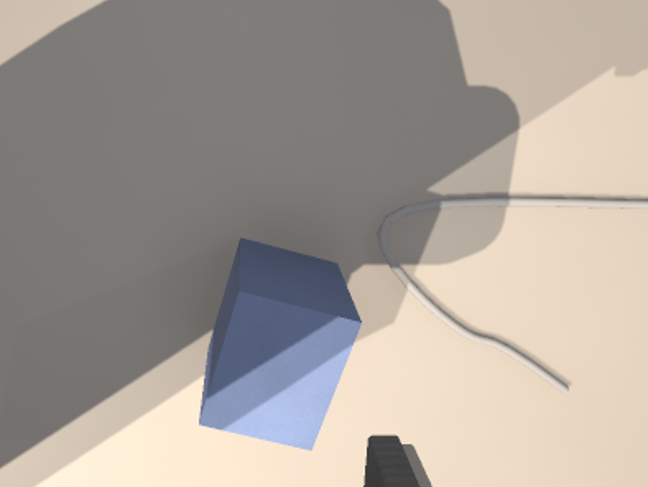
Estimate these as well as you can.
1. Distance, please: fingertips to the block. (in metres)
The gap is 0.083 metres.
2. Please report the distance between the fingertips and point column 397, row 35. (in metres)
0.171 metres away.
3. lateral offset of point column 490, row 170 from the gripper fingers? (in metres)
Close to 0.121 metres right.
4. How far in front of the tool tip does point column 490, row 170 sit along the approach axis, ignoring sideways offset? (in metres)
Around 0.124 metres forward.
